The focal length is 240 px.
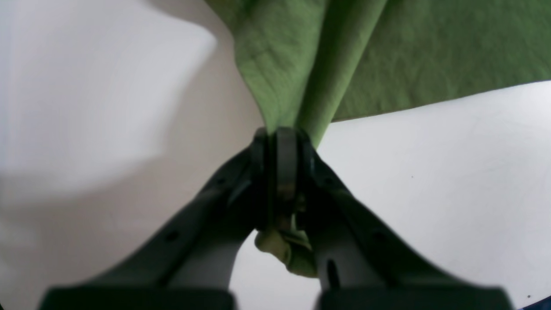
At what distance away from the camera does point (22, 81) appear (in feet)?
0.62

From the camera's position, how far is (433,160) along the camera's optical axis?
0.15 metres

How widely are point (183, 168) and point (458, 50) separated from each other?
196mm

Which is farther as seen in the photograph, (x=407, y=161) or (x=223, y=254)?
(x=407, y=161)

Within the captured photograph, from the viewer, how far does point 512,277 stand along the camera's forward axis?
0.15 m

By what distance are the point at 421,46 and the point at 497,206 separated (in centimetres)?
11.5

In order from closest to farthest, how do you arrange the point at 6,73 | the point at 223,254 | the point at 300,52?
the point at 223,254 → the point at 300,52 → the point at 6,73

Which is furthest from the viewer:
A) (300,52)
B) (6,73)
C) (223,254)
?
(6,73)

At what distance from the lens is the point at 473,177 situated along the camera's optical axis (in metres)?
0.15

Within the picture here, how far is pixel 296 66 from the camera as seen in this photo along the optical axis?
131 millimetres

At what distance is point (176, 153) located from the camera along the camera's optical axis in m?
0.17

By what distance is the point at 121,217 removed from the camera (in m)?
0.19

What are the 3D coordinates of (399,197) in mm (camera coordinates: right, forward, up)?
(84, 160, -29)

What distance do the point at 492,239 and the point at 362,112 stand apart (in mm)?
123

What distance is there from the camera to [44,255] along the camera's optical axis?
20.6 cm

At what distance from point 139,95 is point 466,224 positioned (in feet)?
0.80

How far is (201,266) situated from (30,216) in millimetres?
238

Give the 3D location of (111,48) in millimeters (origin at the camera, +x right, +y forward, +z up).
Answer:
(-117, 172, 77)

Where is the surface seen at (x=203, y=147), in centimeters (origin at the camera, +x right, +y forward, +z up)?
(-5.1, 17.1, 0.5)

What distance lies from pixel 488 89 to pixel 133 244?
0.890 feet

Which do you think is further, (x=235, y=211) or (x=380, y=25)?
(x=380, y=25)

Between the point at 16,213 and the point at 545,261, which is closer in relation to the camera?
the point at 545,261

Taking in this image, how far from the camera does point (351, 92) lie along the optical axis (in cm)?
14.4
